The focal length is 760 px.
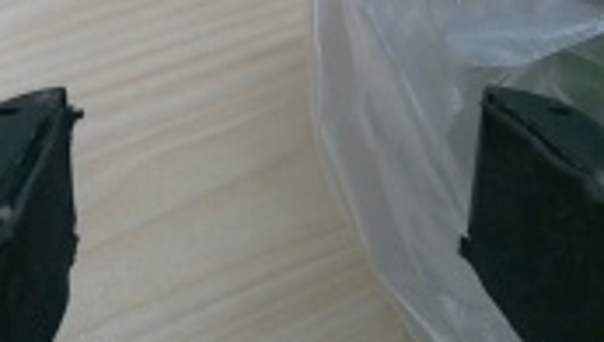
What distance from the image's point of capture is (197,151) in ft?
0.708

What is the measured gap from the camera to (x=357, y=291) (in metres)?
0.201

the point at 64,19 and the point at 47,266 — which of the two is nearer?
the point at 47,266

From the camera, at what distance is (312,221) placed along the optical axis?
0.689 feet

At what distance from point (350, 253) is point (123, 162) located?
0.218 feet

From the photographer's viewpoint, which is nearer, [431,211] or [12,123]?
[12,123]

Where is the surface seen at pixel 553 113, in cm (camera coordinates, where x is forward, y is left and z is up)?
(9.7, -3.1, 0.7)

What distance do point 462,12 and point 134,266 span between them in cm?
10.0

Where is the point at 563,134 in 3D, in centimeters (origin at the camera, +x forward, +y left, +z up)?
(9.2, -3.0, 0.5)

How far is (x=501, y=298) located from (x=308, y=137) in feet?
0.437

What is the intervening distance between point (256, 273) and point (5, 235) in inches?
5.15

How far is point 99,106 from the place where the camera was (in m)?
0.218

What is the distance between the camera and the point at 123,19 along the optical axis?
0.787 feet

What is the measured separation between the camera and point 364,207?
19.8cm

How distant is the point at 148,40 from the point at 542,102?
0.530 feet

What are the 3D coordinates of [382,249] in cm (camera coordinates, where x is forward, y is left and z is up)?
(19.4, -1.9, -1.9)

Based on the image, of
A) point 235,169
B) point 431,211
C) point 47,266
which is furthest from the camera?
point 235,169

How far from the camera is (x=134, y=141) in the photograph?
213 millimetres

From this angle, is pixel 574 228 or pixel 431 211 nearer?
pixel 574 228

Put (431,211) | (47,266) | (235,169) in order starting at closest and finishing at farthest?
(47,266)
(431,211)
(235,169)

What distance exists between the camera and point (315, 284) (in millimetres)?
199

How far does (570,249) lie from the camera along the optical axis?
8.4 cm
